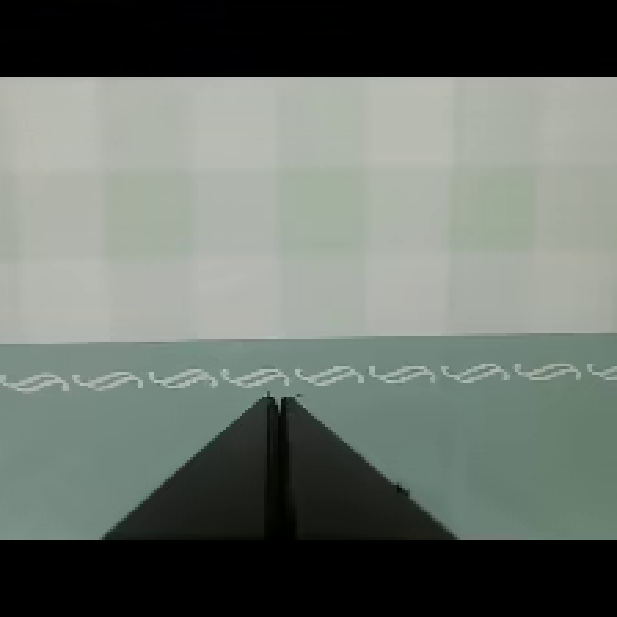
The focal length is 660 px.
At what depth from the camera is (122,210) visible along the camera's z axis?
0.983ft

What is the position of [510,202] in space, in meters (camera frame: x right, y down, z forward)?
(0.102, -0.053, 0.303)

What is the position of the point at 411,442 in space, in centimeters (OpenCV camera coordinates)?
(6.0, 6.0, 32.2)

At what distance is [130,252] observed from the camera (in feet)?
0.99

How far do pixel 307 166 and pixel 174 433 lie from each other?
141 mm

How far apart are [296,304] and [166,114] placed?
0.10 metres

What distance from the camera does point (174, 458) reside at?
0.32m

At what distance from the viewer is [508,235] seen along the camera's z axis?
0.30 meters

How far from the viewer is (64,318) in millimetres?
308

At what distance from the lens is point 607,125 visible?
0.975 ft

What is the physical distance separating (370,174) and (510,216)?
68mm

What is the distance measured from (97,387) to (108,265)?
5.8 cm

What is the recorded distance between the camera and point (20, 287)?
0.999 ft

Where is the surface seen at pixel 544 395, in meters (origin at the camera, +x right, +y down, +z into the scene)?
(0.124, 0.037, 0.320)

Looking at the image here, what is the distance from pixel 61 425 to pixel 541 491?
237 millimetres

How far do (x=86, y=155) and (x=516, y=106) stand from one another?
19.3cm

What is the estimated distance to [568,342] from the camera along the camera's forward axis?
31.5 centimetres

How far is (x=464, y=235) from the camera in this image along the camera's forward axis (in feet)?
1.00
